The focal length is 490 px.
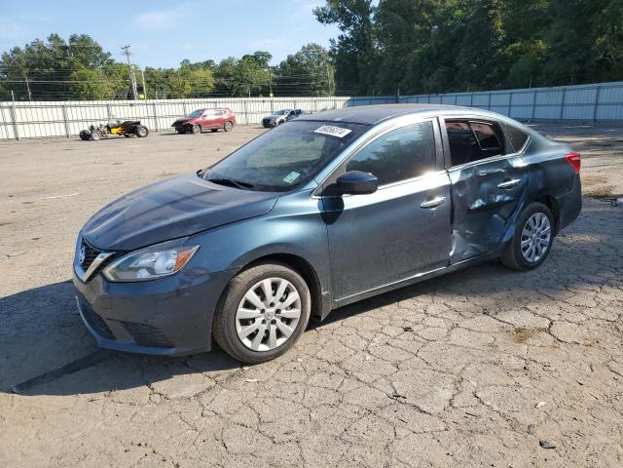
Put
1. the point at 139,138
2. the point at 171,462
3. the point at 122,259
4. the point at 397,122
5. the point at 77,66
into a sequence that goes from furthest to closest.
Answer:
the point at 77,66, the point at 139,138, the point at 397,122, the point at 122,259, the point at 171,462

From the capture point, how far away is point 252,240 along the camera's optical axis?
3088 millimetres

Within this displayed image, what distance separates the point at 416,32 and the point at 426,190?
232 ft

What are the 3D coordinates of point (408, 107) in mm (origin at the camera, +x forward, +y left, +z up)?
(4242, -835, 1086)

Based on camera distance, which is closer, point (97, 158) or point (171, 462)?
point (171, 462)

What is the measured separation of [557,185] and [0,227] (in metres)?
7.45

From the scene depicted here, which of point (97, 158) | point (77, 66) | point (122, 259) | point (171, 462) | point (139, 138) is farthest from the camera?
point (77, 66)

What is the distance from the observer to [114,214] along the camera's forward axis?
142 inches

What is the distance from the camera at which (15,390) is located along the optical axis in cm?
304

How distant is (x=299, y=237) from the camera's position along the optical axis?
3264mm

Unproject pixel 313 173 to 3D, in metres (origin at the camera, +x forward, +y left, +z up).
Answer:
(3.54, -0.02, 0.44)

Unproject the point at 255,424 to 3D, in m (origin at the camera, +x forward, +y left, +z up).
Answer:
(2.68, 0.30, -1.04)

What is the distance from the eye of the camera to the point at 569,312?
3.95 metres

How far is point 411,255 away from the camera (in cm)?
385

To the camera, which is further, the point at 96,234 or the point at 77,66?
the point at 77,66

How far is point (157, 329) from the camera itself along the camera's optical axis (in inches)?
116

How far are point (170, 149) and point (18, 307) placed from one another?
54.8 ft

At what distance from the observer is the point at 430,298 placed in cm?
426

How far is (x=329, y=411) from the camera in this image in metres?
2.77

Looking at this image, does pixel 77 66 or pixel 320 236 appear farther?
pixel 77 66

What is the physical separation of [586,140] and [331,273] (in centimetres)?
1793

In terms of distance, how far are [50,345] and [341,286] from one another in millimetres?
2141

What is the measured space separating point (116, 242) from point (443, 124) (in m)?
2.74
